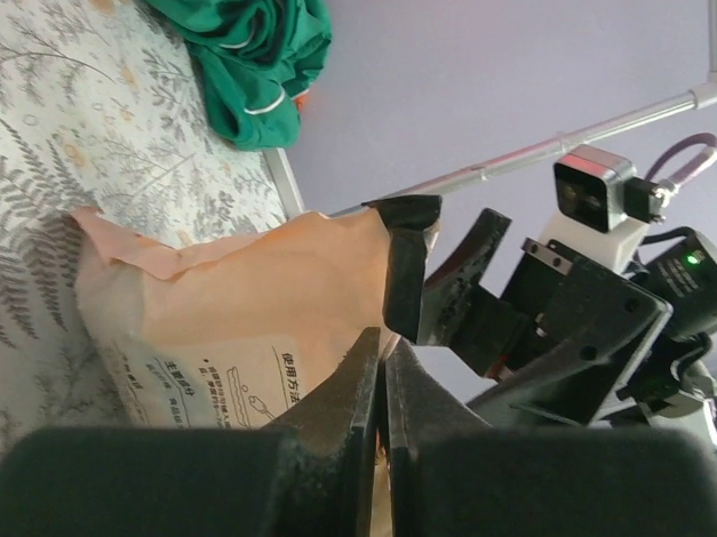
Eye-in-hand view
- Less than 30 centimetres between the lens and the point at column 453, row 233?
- No.
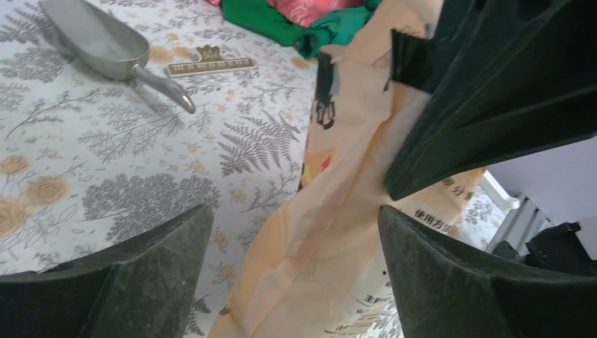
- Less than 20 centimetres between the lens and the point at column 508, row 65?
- Yes.
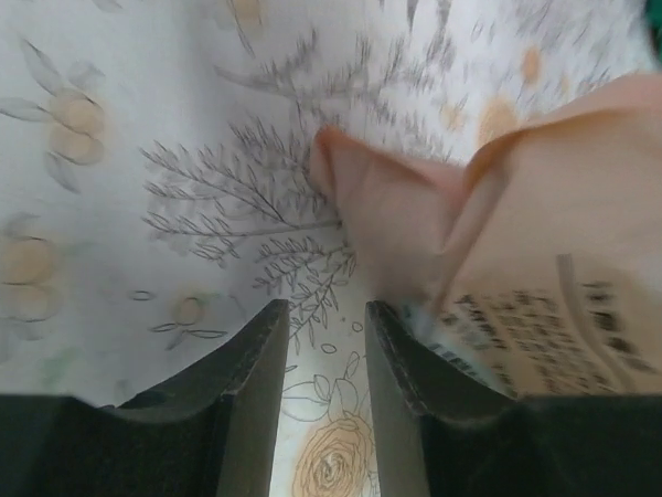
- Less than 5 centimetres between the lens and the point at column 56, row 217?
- No.
